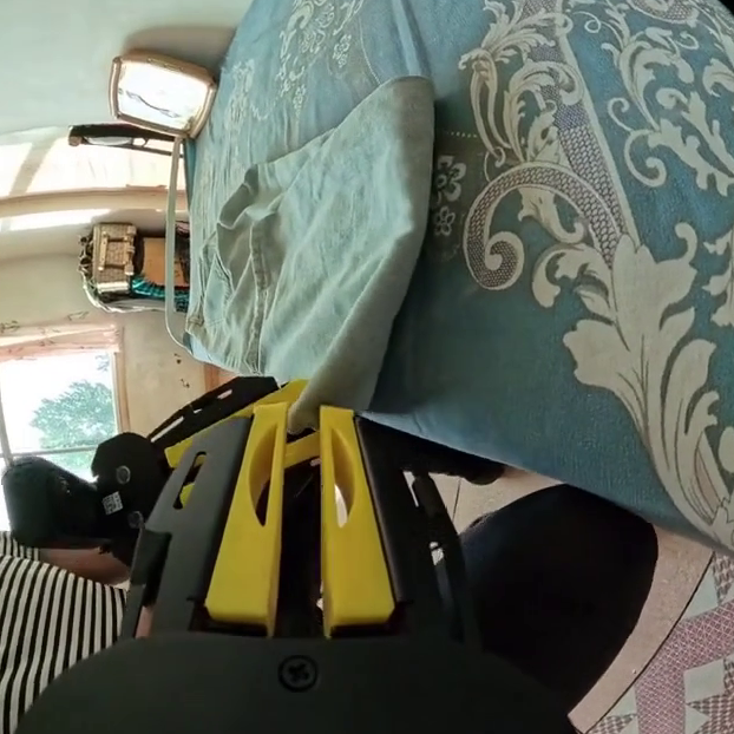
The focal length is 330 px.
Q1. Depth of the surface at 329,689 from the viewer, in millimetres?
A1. 35 millimetres.

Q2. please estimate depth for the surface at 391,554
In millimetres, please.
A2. 67 millimetres.

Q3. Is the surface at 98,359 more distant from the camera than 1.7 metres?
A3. Yes.

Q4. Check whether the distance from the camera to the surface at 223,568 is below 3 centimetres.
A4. No.

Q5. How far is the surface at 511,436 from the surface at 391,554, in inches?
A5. 4.9 inches.

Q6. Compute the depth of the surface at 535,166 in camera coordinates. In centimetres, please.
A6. 15.0 centimetres.

